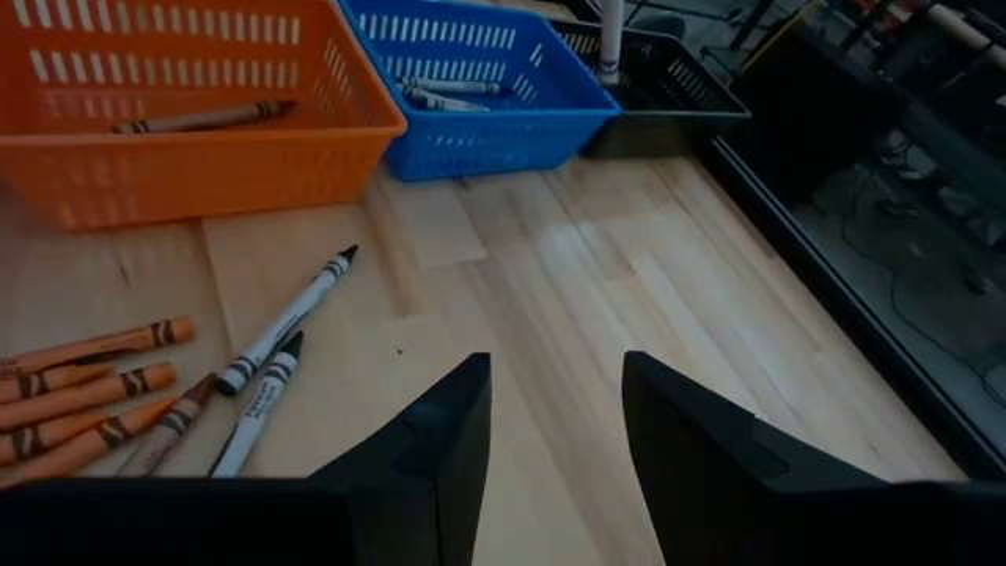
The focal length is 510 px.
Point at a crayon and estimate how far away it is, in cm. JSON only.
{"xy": [245, 363], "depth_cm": 19.5}
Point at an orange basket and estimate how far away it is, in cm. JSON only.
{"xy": [110, 62], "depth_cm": 24.3}
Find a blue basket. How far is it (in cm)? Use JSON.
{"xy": [431, 40], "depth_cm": 33.8}
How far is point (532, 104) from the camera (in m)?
0.38
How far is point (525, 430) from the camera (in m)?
0.23
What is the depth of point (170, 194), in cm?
20.7
